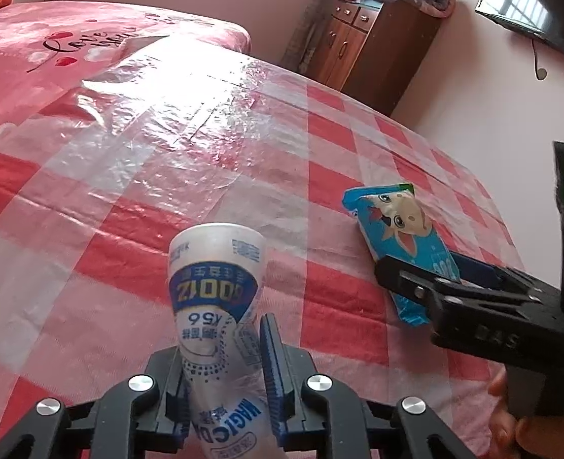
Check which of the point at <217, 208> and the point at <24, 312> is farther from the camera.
the point at <217, 208>
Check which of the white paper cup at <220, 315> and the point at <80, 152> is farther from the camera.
the point at <80, 152>
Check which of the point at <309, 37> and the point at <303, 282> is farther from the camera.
the point at <309, 37>
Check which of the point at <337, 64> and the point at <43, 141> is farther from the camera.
the point at <337, 64>
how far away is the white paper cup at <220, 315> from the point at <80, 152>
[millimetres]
158 millimetres
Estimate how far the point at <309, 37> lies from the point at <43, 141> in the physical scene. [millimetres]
2401 millimetres
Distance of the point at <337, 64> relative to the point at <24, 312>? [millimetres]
1772 millimetres
